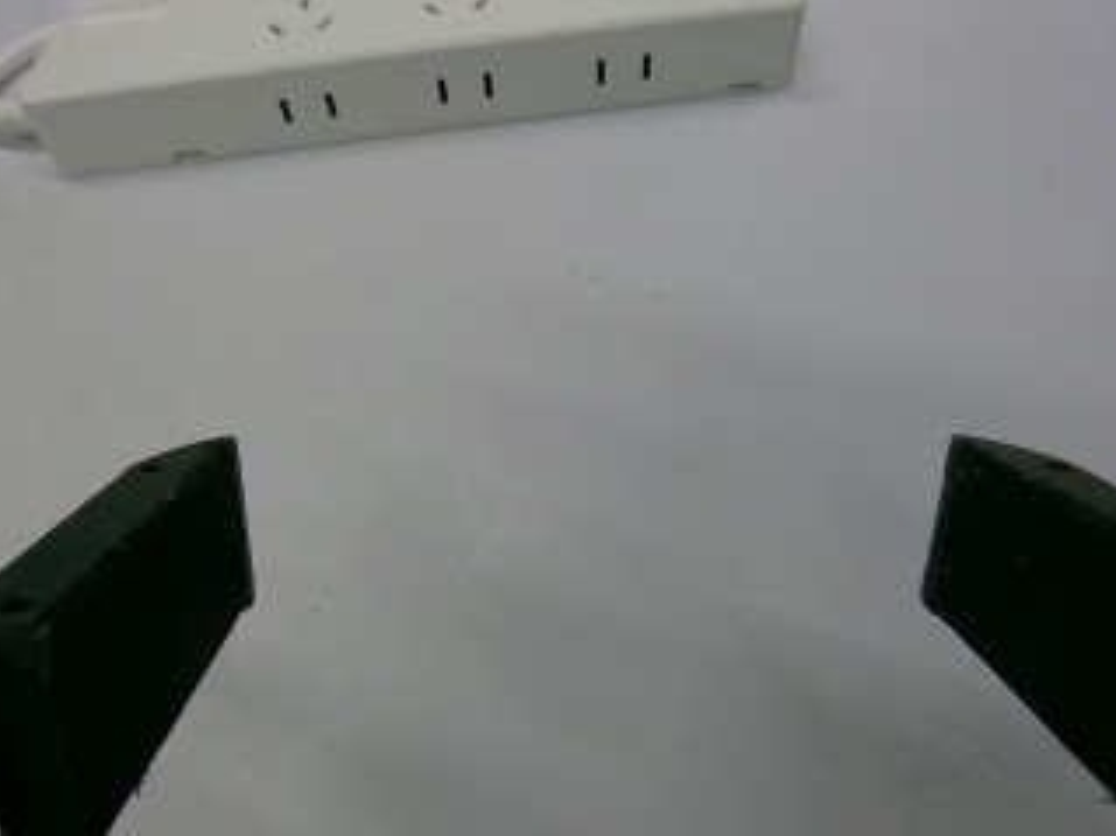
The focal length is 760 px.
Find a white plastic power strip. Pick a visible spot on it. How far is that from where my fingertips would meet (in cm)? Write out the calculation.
Where the fingertips would meet: at (576, 474), depth ≈ 11.2 cm
White plastic power strip: at (176, 78), depth ≈ 20.1 cm
Forward = object depth - fingertip depth = 20.1 - 11.2 = 8.9 cm
Right of the fingertips ≈ -9.9 cm
Down from the fingertips ≈ -9.9 cm
Straight-line distance = √(forward² + right² + down²) = √(8.9² + (-9.9)² + (-9.9)²) = 16.6 cm
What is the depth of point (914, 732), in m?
0.112
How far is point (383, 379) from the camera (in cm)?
16.2
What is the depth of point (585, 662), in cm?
12.2
